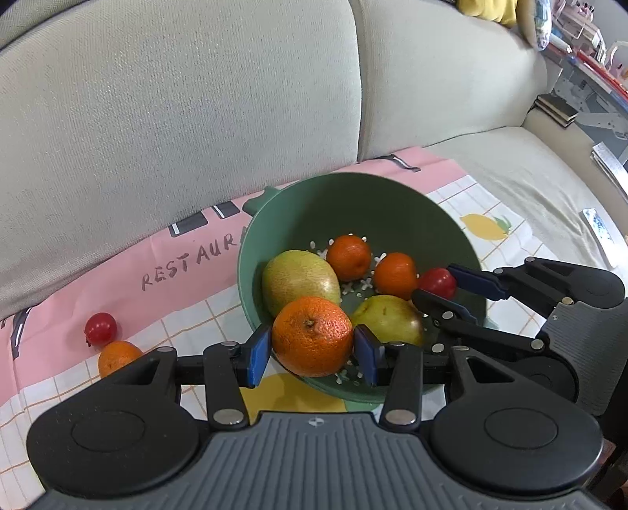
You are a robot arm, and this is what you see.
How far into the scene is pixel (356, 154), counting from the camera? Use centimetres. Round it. Pixel (356, 154) is at a depth of 44 cm.
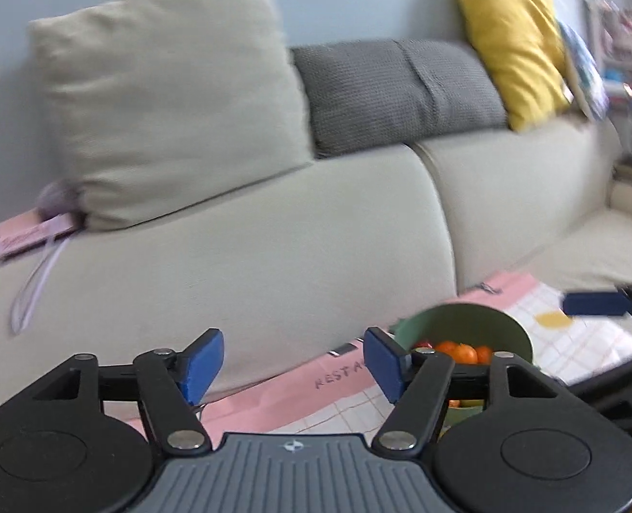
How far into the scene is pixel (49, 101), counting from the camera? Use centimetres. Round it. Pixel (49, 101) is at a depth of 44 cm.
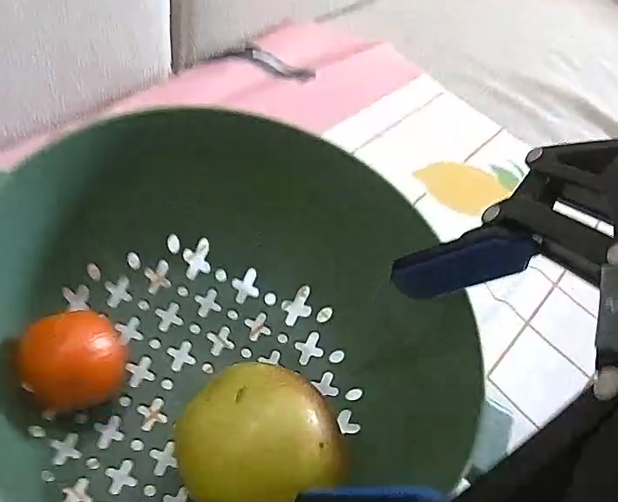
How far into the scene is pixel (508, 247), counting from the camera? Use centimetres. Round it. Pixel (508, 247) is at a depth of 20 cm.
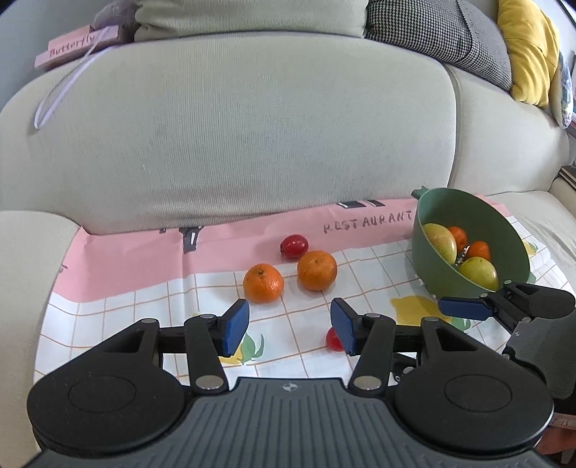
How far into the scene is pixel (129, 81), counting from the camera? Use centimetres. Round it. Pixel (129, 81) is at a depth of 29 cm.
